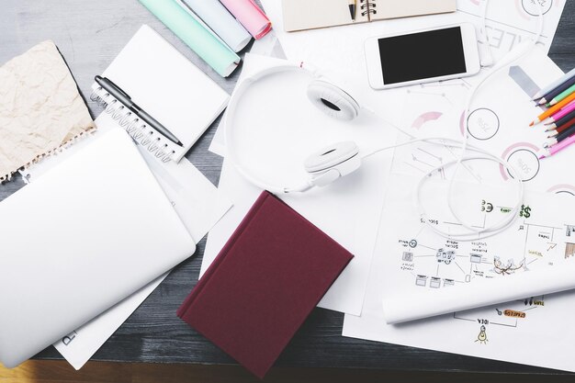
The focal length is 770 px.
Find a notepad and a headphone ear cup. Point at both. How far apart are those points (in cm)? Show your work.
Notepad: at (264, 283), depth ≈ 93.7 cm
Headphone ear cup: at (332, 100), depth ≈ 92.2 cm
Offset in the image plane ≈ 23.7 cm
Depth offset = 93.7 - 92.2 = 1.5 cm
Distance = √(offset in the image plane² + depth offset²) = √(23.7² + 1.5²) = 23.7 cm
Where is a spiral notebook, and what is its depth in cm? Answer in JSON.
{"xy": [162, 95], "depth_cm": 99.2}
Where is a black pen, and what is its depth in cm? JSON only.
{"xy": [135, 107], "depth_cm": 98.8}
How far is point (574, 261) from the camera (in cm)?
93.7
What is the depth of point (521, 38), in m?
0.968
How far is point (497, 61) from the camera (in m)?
0.969
